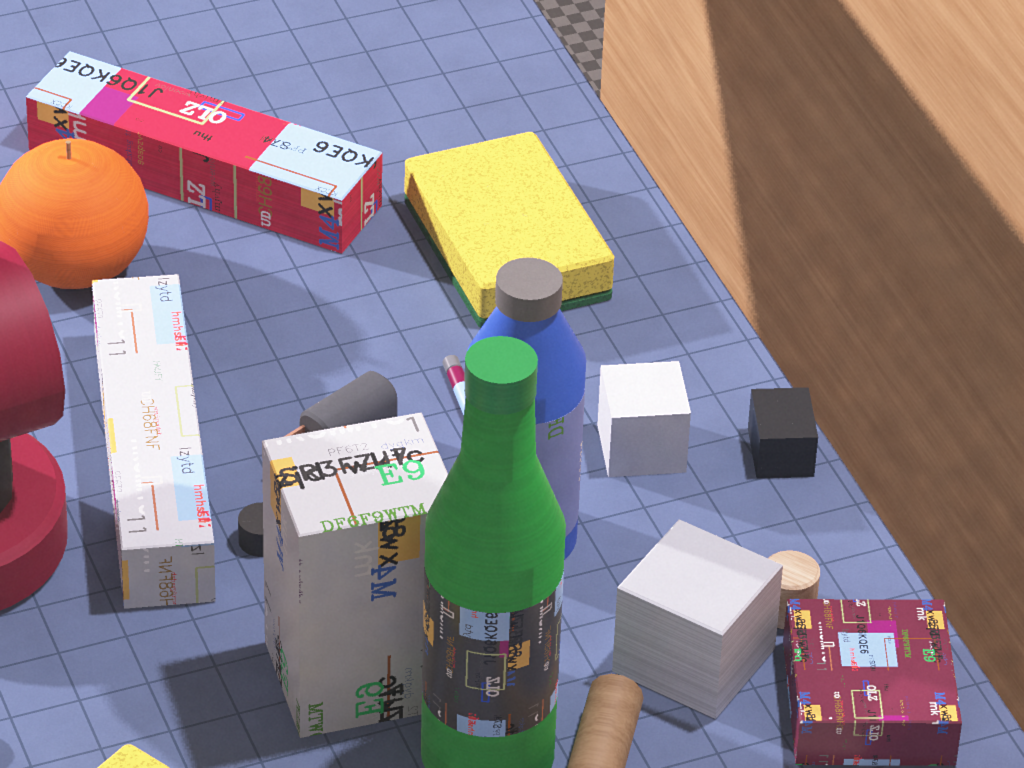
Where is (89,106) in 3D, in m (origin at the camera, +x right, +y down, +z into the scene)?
(-0.218, -0.143, 2.174)

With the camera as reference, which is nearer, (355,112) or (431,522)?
(431,522)

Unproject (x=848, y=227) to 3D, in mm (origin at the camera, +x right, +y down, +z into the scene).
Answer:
(213, -99, 2659)

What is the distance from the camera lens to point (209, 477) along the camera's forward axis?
201.5 centimetres

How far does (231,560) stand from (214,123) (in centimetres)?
29.2

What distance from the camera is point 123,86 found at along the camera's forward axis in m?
2.188

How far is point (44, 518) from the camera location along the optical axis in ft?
6.361

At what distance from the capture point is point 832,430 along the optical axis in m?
2.763

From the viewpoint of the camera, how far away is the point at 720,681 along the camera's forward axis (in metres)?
1.887

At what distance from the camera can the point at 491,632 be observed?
5.880 ft

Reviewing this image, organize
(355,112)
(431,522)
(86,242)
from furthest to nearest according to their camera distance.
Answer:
(355,112) > (86,242) > (431,522)

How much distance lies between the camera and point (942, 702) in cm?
187.4

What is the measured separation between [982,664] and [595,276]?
1.992ft

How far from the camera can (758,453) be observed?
2016mm

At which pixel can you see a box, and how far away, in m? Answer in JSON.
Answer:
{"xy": [153, 443], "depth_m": 1.975}

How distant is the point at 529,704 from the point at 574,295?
339mm

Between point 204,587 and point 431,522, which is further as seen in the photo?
point 204,587

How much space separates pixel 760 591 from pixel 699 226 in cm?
104.5
